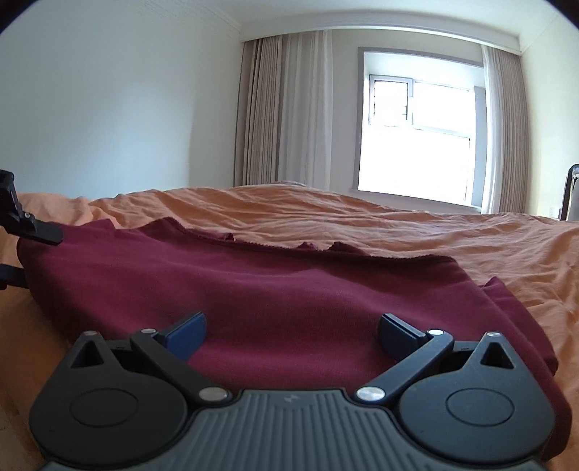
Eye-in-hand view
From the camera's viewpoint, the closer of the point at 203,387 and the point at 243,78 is the point at 203,387.
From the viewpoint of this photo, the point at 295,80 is 2.57 m away.
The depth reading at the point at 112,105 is 1.35 m.
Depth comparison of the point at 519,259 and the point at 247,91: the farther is the point at 247,91.
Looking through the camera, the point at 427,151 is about 2.82 m away.
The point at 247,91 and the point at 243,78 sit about 0.20 m from each other.
